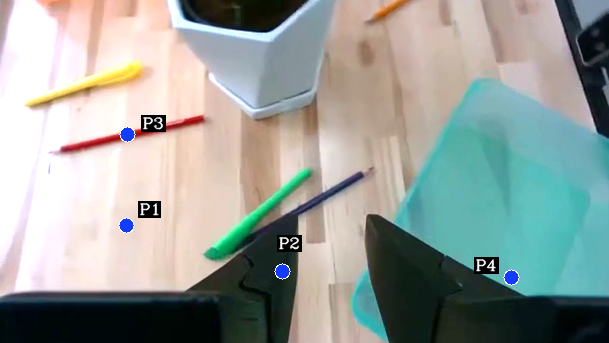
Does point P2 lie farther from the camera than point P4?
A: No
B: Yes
A
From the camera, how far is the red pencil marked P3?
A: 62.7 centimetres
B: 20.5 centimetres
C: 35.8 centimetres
C
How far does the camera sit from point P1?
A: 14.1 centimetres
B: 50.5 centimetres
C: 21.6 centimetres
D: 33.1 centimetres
D
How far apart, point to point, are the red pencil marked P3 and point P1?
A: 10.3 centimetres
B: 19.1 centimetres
A
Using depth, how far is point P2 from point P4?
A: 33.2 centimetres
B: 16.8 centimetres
A
